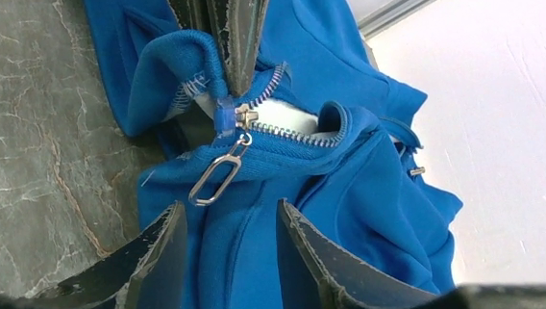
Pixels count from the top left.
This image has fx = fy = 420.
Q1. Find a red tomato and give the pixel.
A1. I can't find the red tomato in this picture.

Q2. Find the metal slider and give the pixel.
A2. x=243, y=115

